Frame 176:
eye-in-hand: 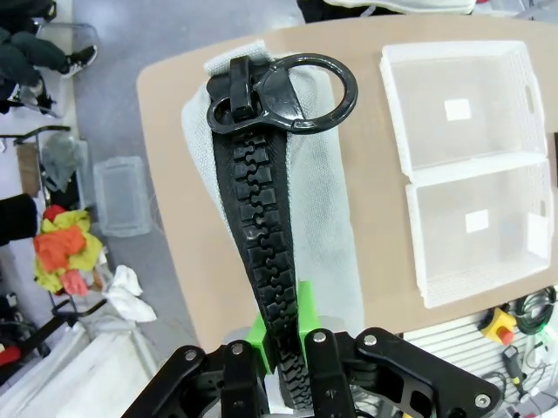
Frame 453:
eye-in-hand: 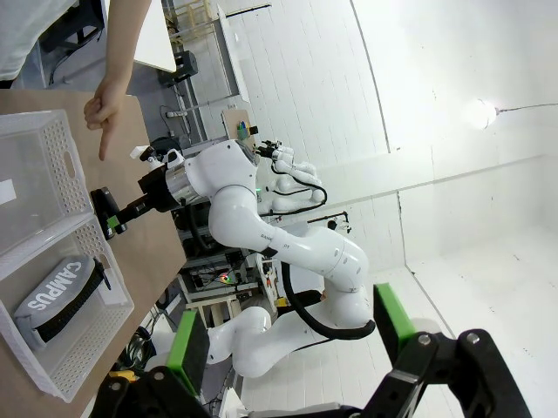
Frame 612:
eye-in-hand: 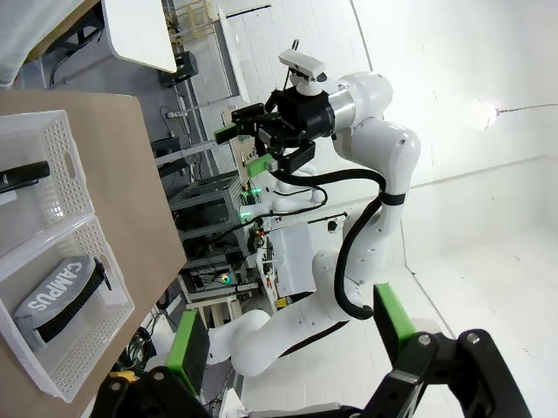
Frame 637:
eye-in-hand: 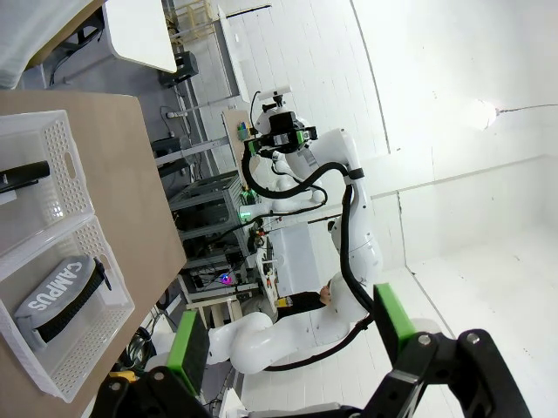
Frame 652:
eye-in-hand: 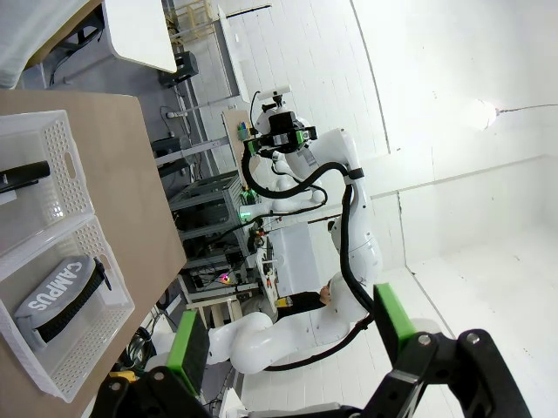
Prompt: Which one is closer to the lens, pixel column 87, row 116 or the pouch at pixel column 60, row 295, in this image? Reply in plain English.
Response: The pouch at pixel column 60, row 295 is in front.

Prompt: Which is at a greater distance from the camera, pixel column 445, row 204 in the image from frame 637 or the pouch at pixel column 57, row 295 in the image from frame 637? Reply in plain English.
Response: Pixel column 445, row 204 in the image from frame 637 is the more distant one.

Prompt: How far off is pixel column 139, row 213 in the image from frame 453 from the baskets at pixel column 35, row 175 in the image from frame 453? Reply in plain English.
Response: approx 237 millimetres

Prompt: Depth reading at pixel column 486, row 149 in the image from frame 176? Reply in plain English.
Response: 485 millimetres from the camera.

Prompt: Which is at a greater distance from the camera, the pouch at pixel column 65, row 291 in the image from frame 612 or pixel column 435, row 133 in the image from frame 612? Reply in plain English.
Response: Pixel column 435, row 133 in the image from frame 612, I'd say.

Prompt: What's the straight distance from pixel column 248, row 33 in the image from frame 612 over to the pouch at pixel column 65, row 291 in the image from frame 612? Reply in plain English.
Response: 3685 millimetres or so.

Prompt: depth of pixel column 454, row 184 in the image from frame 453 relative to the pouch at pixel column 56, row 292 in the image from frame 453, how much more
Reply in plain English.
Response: It's 3227 millimetres farther away.

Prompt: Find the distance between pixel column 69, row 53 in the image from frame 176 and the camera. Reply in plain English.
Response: Looks like 1313 millimetres.

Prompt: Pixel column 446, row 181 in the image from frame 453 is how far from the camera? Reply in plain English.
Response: It's about 3647 millimetres away.

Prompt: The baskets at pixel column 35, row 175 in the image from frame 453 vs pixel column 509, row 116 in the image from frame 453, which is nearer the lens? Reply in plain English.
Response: The baskets at pixel column 35, row 175 in the image from frame 453 is nearer.

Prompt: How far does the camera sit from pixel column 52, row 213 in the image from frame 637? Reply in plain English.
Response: The camera is 495 millimetres from pixel column 52, row 213 in the image from frame 637.

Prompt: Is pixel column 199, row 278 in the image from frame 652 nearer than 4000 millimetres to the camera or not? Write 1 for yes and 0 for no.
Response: 1

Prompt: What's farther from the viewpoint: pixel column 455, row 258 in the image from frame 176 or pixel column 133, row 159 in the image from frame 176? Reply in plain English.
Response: Probably pixel column 133, row 159 in the image from frame 176.

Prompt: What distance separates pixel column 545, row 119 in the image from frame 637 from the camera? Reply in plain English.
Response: Approximately 3133 millimetres.

